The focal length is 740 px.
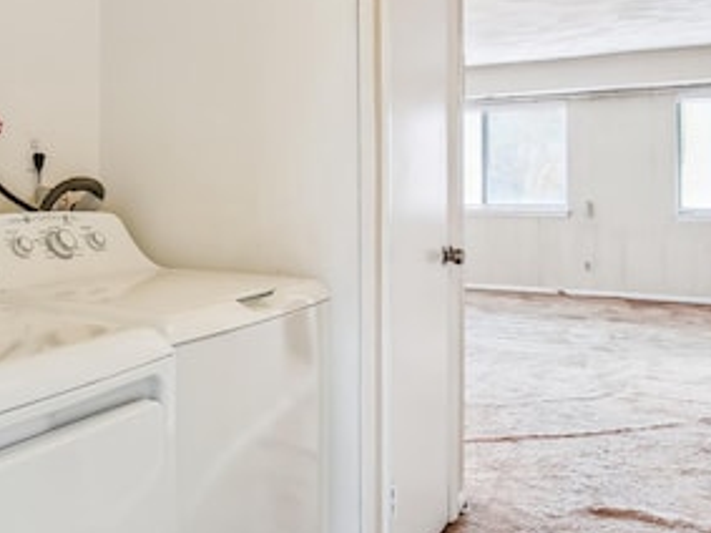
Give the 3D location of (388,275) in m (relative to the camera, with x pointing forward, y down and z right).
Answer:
(1.95, 0.02, 0.07)

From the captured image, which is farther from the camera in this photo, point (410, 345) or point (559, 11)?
point (559, 11)

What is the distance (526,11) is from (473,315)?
8.61 ft

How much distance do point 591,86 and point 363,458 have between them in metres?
6.23

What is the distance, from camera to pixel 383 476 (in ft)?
6.49

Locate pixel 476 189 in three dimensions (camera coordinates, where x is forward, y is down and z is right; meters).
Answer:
(8.27, -0.84, 1.21)

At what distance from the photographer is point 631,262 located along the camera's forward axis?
777cm

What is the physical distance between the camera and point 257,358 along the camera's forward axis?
1394mm

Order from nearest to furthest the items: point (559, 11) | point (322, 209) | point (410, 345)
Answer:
point (322, 209), point (410, 345), point (559, 11)

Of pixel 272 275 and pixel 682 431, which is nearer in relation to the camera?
pixel 272 275

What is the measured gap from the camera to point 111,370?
954 mm

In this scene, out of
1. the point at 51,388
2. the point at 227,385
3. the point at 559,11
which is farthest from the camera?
the point at 559,11

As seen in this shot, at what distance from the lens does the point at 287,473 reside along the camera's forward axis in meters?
1.54

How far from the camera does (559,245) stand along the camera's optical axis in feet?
26.3

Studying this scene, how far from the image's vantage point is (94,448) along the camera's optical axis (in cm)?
90

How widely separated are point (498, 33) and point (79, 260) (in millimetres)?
4968

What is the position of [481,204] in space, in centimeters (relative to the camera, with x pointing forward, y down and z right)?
(826, -68, 125)

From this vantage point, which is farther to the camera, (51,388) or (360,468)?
(360,468)

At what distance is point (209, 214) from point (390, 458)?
0.79 m

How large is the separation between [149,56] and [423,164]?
87 centimetres

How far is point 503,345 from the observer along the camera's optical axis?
219 inches

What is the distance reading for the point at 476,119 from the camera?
8.04 meters

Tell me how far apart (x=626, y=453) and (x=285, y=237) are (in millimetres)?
2151
